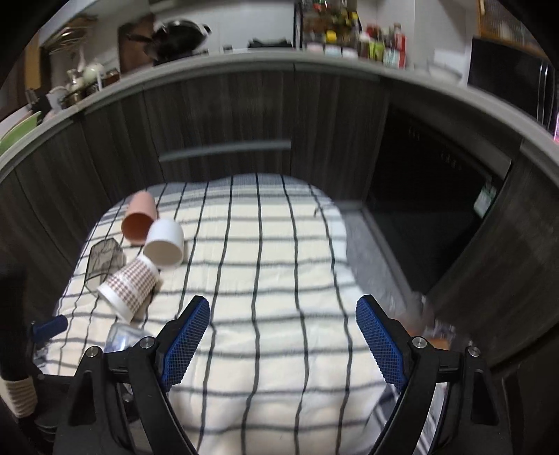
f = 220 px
Work out which of the spot at pixel (327,390) and the spot at pixel (236,244) is closer to the camera.
spot at pixel (327,390)
which one closer to camera, the spot at pixel (307,106) or the spot at pixel (234,300)?
spot at pixel (234,300)
What's the distance from my viewpoint to the spot at pixel (169,242)? Measure in cm. No need to be exact.
29
What's the range from the camera to the spot at pixel (273,397)? Measure in cm. No need to be exact.
20
Let me know the depth of the spot at pixel (378,98). Measure in cm. No need to be exact.
70
